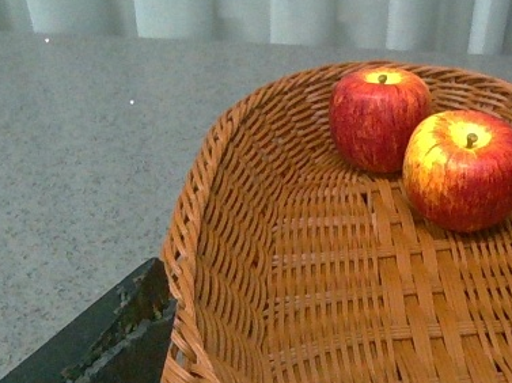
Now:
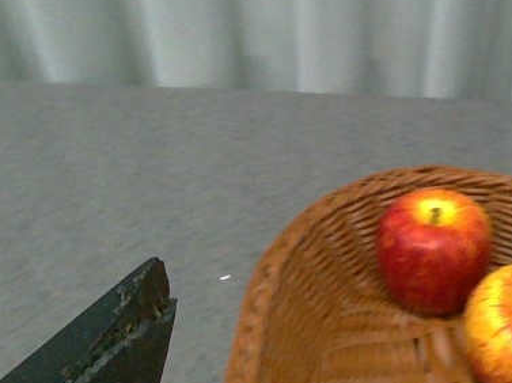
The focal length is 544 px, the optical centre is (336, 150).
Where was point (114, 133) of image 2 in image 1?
[94, 67]
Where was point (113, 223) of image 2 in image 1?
[90, 125]
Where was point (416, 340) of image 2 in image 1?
[364, 194]
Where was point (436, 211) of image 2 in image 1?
[382, 77]
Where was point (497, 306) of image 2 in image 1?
[430, 132]
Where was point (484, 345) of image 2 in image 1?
[419, 165]
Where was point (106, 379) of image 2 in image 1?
on the gripper
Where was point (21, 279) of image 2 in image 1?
[0, 160]
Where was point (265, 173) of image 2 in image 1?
[235, 94]
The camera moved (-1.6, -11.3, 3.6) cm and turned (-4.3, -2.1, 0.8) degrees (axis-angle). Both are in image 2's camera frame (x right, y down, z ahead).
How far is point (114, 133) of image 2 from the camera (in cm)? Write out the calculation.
Match in image 1: (94, 67)
Lens distortion: small
Without the rotation = (94, 67) rotated by (4.3, 2.1, -0.8) degrees = (113, 30)
Parallax in y = 30 - 133 = -103 px
Pixels from centre = 30 - 150 = -120 px
Depth = (focal length * move down - pixels from centre * move ahead) / parallax = (544 * (-11.3) - (-120) * 3.6) / (-103) = (-6147.2 - (-432)) / (-103) = -5715.2 / (-103) = 55.5 cm
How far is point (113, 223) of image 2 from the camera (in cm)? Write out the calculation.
Match in image 1: (90, 125)
Lens distortion: small
Without the rotation = (90, 125) rotated by (4.3, 2.1, -0.8) degrees = (112, 88)
Parallax in y = 88 - 223 = -135 px
Pixels from centre = 88 - 150 = -62 px
Depth = (focal length * move down - pixels from centre * move ahead) / parallax = (544 * (-11.3) - (-62) * 3.6) / (-135) = (-6147.2 - (-223.2)) / (-135) = -5924 / (-135) = 43.9 cm
